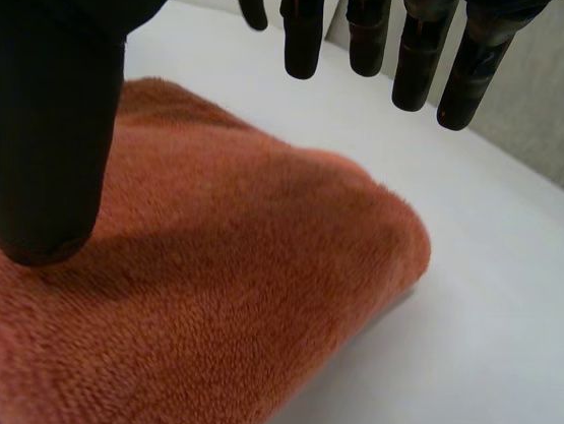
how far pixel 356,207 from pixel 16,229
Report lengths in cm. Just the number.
14.4

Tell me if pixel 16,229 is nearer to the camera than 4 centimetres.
no

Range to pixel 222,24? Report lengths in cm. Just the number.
65.0

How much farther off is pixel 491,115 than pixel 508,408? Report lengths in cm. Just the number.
45.2

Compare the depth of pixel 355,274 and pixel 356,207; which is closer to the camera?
pixel 355,274

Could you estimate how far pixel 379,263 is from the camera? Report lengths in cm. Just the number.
17.9

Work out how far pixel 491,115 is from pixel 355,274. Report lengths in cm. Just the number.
60.4

